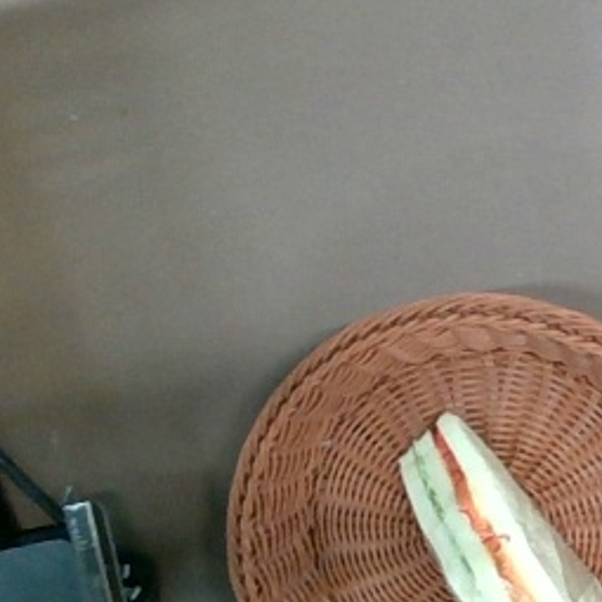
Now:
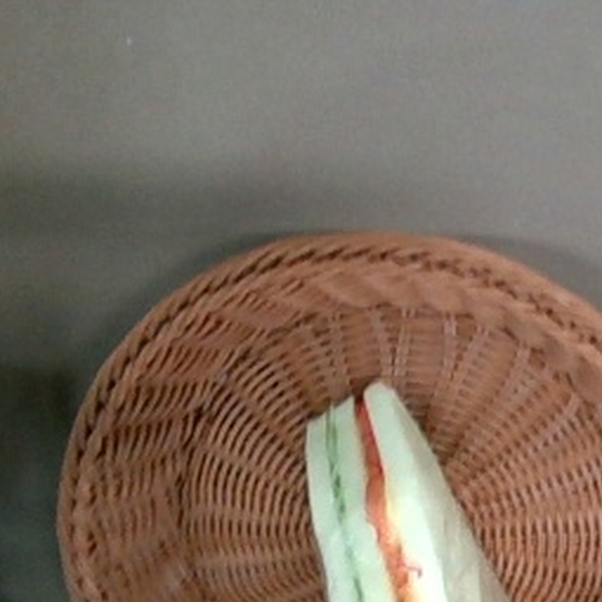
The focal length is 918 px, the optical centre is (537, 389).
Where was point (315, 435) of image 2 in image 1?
[407, 465]
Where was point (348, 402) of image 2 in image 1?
[426, 434]
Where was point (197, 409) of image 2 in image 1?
[314, 471]
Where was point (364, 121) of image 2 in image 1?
[392, 226]
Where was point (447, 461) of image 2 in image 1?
[510, 462]
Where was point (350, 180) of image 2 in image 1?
[391, 272]
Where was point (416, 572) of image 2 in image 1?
[505, 538]
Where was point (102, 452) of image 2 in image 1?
[254, 513]
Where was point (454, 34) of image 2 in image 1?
[443, 149]
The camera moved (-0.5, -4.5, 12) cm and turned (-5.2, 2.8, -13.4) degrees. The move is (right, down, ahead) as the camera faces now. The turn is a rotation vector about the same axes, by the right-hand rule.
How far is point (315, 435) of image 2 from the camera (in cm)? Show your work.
Match in image 1: (407, 465)
Lens distortion: small
With the camera's turn undone = (407, 465) rotated by (5.2, -2.8, 13.4) degrees = (357, 345)
Disparity in y = 345 − 435 = -90 px
Pixels from centre = 345 − 389 = -44 px
Depth = (focal length × move down − pixels from centre × move ahead) ÷ disparity = (918 × (-4.5) − (-44) × 12) ÷ (-90) = (-4131 − (-528)) ÷ (-90) = -3603 ÷ (-90) = 40.0 cm
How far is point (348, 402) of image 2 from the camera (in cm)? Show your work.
Match in image 1: (426, 434)
Lens distortion: small
With the camera's turn undone = (426, 434) rotated by (5.2, -2.8, 13.4) degrees = (383, 319)
Disparity in y = 319 − 402 = -83 px
Pixels from centre = 319 − 389 = -70 px
Depth = (focal length × move down − pixels from centre × move ahead) ÷ disparity = (918 × (-4.5) − (-70) × 12) ÷ (-83) = (-4131 − (-840)) ÷ (-83) = -3291 ÷ (-83) = 39.7 cm
